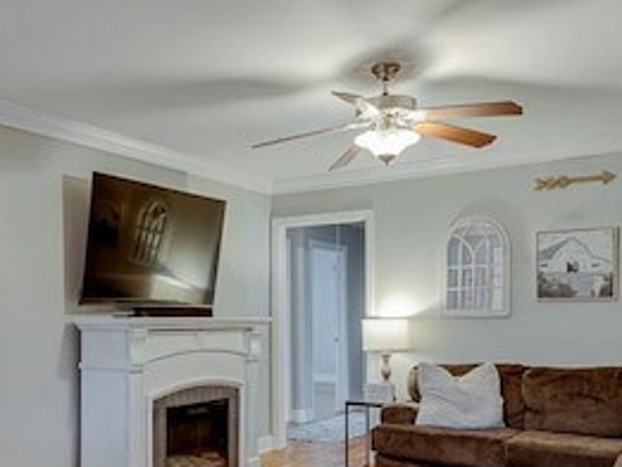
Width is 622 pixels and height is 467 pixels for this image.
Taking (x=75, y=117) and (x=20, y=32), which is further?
(x=75, y=117)

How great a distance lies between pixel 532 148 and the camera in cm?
562

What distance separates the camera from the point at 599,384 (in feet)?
16.1

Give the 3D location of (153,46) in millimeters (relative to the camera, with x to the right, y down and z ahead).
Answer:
(-719, -824, 3251)

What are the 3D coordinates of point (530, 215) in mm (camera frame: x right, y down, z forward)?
(1550, -89, 5688)

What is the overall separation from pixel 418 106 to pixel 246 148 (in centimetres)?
141

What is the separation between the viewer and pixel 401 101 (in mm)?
3807

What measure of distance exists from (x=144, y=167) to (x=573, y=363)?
3373mm

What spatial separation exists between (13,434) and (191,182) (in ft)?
8.31

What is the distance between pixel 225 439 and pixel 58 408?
134 cm

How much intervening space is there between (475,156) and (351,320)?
10.8 ft

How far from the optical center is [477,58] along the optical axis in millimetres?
3660

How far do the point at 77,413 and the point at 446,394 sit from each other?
2.45m

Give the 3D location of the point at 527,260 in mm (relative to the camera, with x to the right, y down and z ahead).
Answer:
(1542, 240, 5654)

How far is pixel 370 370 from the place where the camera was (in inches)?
235

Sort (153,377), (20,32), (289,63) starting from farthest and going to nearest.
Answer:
(153,377), (289,63), (20,32)

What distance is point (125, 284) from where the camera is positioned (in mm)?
4508

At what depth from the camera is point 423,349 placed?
19.5 ft

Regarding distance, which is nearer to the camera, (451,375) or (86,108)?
(86,108)

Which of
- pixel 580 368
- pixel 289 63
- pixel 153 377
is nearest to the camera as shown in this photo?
pixel 289 63

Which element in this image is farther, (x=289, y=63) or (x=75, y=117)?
(x=75, y=117)

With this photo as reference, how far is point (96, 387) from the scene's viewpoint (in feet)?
13.7

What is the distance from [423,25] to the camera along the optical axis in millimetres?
3219
